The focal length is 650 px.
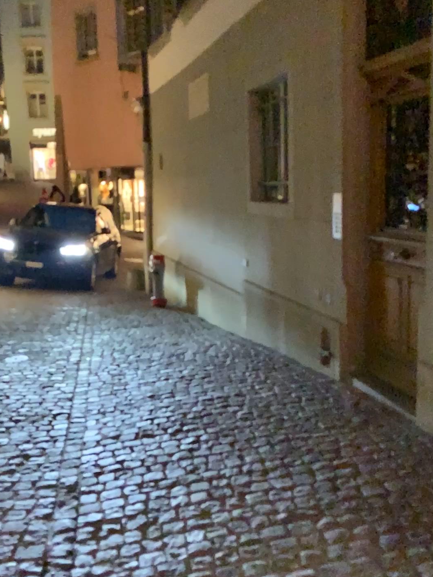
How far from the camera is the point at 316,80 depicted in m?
4.46

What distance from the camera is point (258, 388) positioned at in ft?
14.9

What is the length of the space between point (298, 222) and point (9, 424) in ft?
8.37

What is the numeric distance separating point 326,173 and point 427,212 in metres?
1.42

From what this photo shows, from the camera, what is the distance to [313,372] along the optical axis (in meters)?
4.85

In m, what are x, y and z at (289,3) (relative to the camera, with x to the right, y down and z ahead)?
(0.52, -2.03, 4.68)

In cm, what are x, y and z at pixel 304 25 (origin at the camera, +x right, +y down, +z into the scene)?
(61, -181, 452)

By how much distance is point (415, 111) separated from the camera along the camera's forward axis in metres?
3.72

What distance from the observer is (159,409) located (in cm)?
422

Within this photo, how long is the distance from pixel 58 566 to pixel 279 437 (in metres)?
1.49

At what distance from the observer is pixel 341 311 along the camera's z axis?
4443 millimetres

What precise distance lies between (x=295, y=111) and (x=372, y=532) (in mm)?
3184

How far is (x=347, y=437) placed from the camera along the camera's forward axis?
3465mm

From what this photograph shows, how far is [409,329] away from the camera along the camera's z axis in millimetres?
3905

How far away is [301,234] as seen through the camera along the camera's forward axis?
16.3 ft

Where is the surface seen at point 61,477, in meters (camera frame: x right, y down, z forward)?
(-0.78, 0.95, 3.23)
